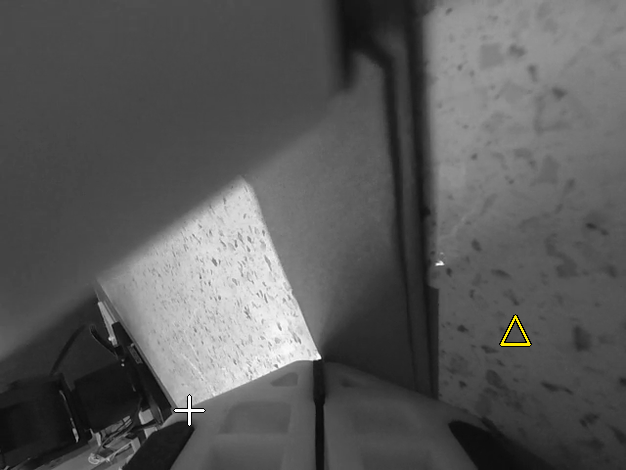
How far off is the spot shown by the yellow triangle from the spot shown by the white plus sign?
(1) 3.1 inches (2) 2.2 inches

2

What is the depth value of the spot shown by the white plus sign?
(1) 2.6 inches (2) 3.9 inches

1

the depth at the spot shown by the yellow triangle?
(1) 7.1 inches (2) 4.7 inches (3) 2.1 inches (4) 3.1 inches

3

